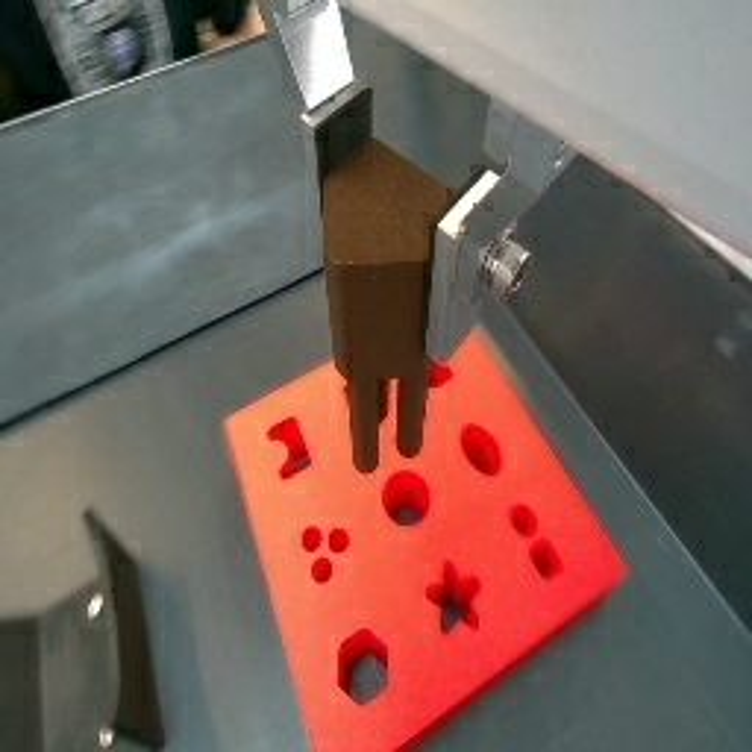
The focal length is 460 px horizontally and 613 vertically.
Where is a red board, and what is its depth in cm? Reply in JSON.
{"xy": [486, 530], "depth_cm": 33.6}
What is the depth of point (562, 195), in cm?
40.3
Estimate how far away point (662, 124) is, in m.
0.061
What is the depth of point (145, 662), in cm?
33.9
